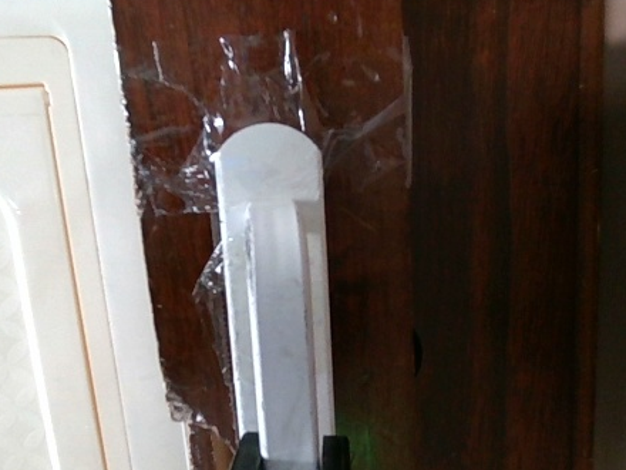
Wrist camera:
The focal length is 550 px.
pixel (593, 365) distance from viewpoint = 27.7 centimetres.
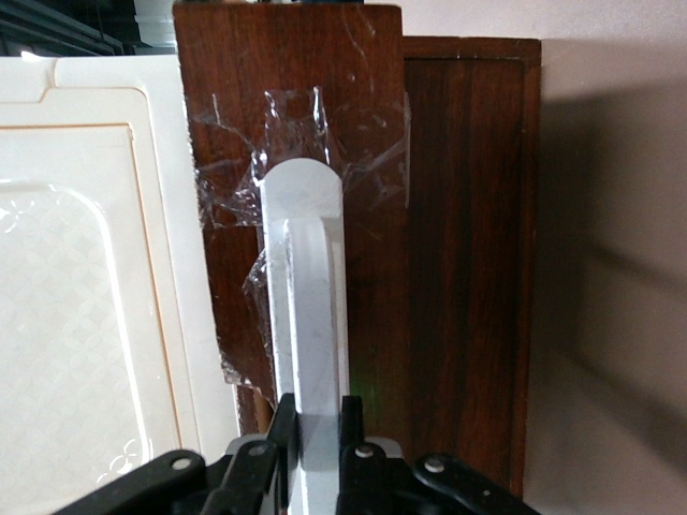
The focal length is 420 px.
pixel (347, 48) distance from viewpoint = 14.7 centimetres.
